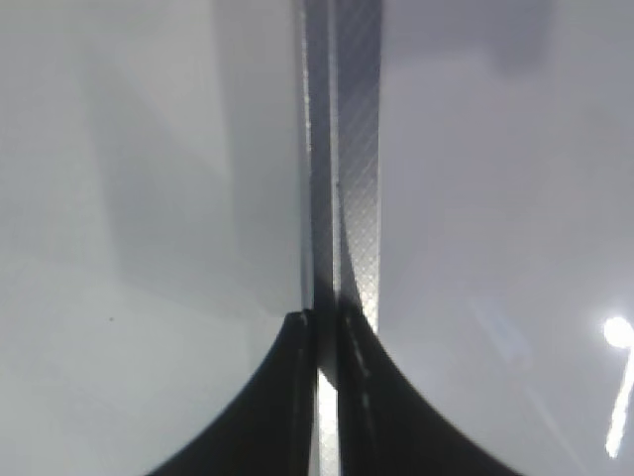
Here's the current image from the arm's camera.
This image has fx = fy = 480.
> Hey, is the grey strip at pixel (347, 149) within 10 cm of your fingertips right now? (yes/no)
Yes.
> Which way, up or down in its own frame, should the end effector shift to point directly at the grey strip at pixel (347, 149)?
Up.
